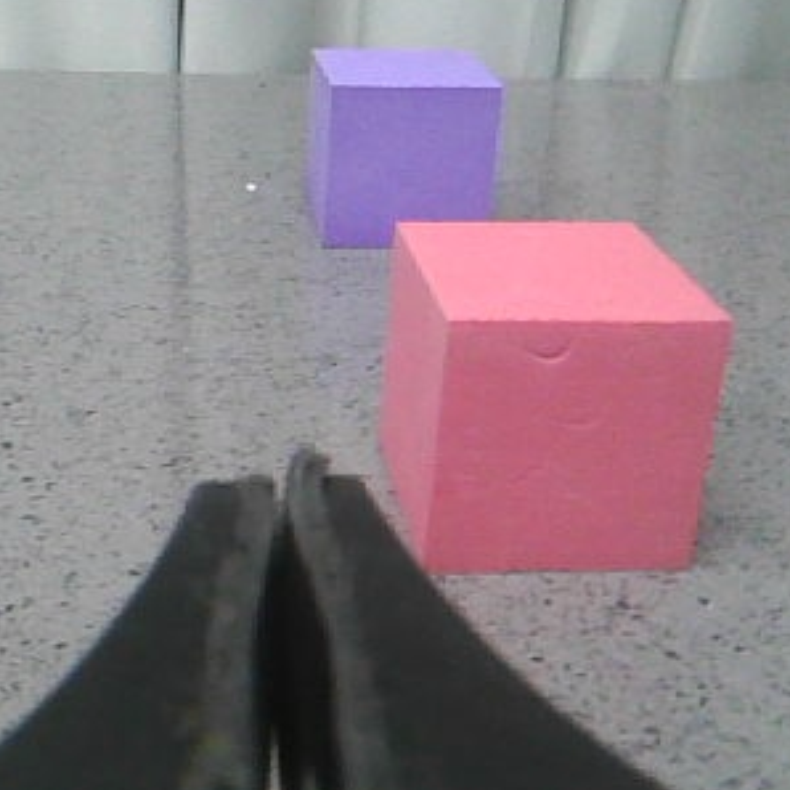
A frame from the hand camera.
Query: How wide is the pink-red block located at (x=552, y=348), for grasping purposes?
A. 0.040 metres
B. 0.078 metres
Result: B. 0.078 metres
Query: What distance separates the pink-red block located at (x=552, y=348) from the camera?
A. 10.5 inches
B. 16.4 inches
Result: A. 10.5 inches
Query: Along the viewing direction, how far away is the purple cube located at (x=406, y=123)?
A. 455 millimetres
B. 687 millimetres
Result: A. 455 millimetres
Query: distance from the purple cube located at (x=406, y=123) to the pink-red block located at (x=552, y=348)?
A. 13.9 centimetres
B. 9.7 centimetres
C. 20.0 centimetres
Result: C. 20.0 centimetres
